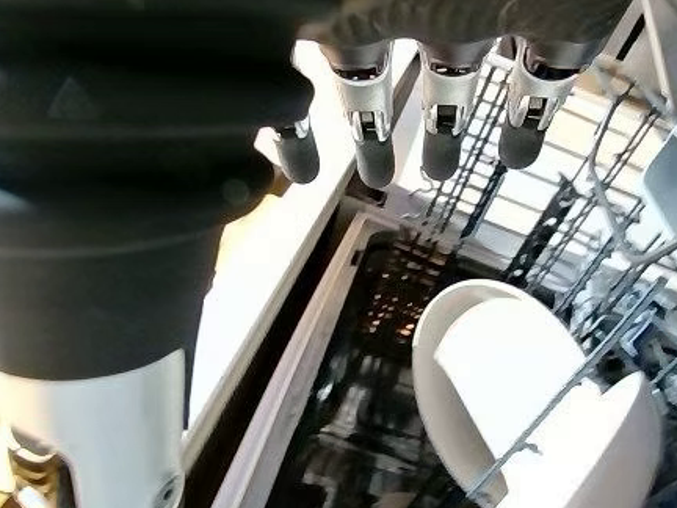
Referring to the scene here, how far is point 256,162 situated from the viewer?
0.208 ft

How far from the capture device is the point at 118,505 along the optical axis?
0.082 metres

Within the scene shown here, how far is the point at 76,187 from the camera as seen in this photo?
52mm

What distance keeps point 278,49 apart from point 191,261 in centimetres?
2.7

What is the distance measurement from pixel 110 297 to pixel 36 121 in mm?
21

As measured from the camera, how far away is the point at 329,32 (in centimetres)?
7.7

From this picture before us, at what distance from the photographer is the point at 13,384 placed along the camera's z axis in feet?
0.217

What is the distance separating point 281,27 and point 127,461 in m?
0.066

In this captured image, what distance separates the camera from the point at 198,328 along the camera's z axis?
76mm

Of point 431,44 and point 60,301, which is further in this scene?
point 431,44

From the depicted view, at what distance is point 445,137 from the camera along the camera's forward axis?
18.3 centimetres

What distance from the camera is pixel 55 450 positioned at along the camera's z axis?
7.1 centimetres

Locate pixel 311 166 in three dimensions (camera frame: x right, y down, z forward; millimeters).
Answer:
(-10, -32, 191)

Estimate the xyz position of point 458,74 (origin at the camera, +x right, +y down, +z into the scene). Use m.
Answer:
(0.034, -0.050, 0.144)

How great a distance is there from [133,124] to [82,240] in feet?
0.043

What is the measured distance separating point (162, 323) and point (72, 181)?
21mm

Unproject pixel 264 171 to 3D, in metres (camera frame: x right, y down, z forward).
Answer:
(-0.009, -0.010, 0.064)

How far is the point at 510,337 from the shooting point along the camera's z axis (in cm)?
36.2

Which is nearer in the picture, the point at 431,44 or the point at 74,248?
the point at 74,248
